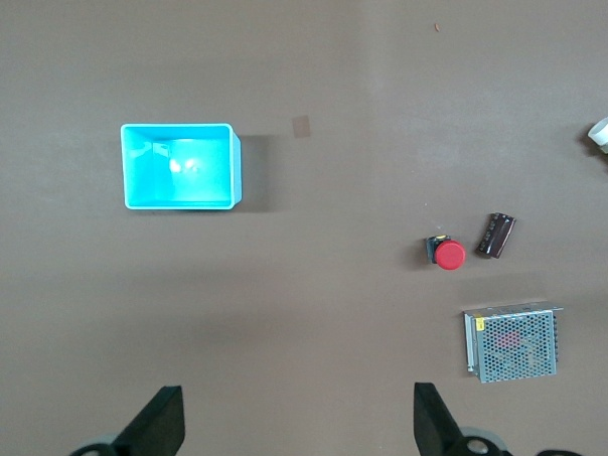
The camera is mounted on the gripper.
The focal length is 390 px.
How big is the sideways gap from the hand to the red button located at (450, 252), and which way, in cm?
It's 17.0 centimeters to the right.
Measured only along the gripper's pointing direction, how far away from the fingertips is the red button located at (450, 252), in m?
0.340 meters ahead.
